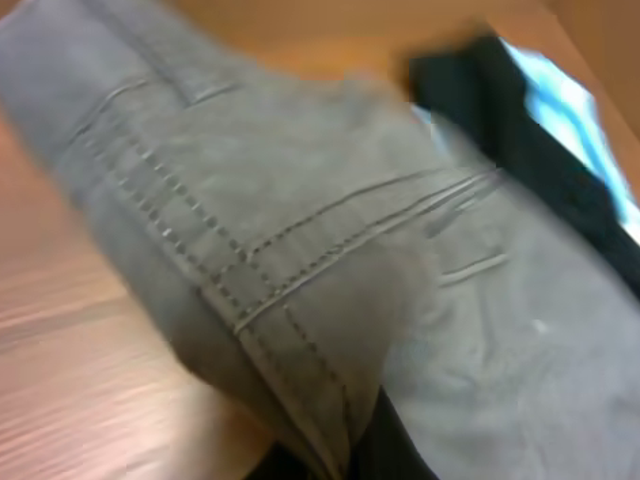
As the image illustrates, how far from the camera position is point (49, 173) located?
11.40 inches

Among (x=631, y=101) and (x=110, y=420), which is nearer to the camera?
(x=110, y=420)

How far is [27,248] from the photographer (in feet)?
0.90

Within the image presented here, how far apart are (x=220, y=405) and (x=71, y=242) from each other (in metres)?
0.14

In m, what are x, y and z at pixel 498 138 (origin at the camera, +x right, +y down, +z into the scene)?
(0.139, -0.080, 0.337)

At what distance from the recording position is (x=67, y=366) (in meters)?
0.26

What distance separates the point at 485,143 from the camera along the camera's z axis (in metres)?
0.34

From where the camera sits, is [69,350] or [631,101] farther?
[631,101]

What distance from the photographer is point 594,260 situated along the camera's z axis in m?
0.33

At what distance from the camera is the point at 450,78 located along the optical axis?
1.135 ft

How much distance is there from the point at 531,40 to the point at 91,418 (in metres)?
0.50

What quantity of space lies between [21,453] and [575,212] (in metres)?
0.40

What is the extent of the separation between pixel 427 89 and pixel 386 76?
0.173 ft

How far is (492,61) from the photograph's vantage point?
34.5cm

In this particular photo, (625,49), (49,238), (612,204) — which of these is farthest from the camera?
(625,49)

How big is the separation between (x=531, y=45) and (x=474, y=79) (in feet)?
0.50

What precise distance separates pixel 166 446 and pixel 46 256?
0.444 ft

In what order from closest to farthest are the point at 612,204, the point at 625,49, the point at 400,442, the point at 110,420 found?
1. the point at 400,442
2. the point at 110,420
3. the point at 612,204
4. the point at 625,49

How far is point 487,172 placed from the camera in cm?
33.3

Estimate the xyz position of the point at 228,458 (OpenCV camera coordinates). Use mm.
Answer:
(-53, 127, 259)

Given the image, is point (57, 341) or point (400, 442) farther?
point (57, 341)

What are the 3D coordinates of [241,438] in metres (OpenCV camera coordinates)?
(-0.046, 0.117, 0.264)

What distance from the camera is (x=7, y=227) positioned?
27.6cm
